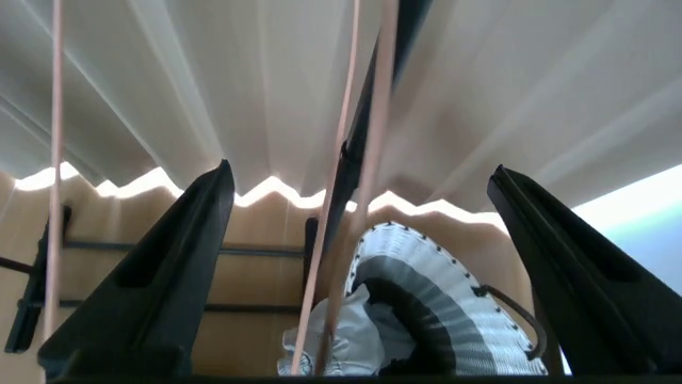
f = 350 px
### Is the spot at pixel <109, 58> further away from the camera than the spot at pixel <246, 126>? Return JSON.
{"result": false}

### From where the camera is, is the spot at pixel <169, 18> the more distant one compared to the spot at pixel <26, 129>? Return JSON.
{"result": false}

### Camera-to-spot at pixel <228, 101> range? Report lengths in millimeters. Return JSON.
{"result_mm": 736}

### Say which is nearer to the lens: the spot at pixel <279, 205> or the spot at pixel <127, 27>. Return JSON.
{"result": "spot at pixel <127, 27>"}

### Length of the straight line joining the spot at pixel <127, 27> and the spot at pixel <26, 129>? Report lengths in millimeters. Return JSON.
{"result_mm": 475}

